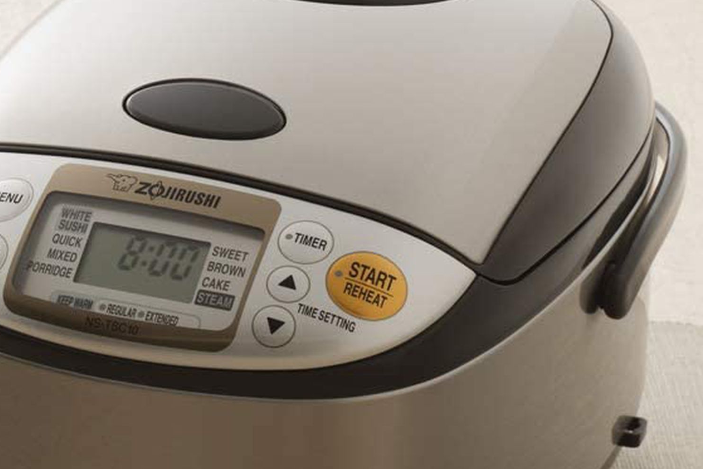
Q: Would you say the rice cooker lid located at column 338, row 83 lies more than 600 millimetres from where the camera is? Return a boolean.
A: True
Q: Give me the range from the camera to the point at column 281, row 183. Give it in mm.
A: 954 millimetres.
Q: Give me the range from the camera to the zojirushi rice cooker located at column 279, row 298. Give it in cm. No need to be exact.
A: 93 centimetres.
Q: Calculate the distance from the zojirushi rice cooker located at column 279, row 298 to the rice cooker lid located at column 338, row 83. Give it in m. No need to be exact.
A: 0.10 metres.
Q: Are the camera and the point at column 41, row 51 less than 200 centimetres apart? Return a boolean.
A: True
